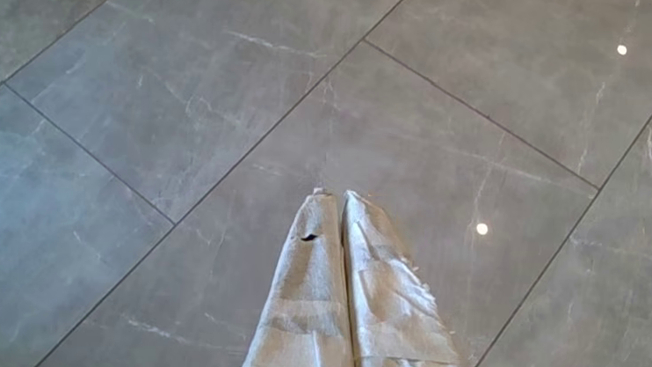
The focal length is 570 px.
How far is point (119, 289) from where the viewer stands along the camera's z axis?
71.3cm

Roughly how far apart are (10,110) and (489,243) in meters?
0.72

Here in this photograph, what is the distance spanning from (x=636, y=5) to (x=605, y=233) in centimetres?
43.0

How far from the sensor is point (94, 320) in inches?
27.22

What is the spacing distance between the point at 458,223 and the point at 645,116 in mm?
347

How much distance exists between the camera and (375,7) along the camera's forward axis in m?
0.97

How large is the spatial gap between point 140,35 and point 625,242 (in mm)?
780

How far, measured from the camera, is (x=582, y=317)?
73.8cm

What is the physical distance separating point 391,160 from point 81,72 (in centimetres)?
49.6

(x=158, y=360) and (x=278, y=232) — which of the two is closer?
(x=158, y=360)

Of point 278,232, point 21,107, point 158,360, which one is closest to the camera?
point 158,360

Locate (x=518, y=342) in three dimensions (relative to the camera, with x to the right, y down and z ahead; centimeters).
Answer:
(24.0, 20.1, 71.7)

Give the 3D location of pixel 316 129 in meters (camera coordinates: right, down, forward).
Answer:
(-0.017, -0.077, 0.852)

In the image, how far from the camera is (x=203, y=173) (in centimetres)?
80.5

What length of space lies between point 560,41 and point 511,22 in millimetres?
81

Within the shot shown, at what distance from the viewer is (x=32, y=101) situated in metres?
0.85

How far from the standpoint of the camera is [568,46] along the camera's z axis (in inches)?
37.55

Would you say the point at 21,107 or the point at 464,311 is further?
the point at 21,107

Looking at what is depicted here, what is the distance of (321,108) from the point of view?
34.27 inches

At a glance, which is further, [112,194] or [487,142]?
[487,142]

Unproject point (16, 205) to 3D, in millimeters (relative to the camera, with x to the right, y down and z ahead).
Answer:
(-433, 30, 763)

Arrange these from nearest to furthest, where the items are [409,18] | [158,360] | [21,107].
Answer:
[158,360] → [21,107] → [409,18]

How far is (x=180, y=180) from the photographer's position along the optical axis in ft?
2.62
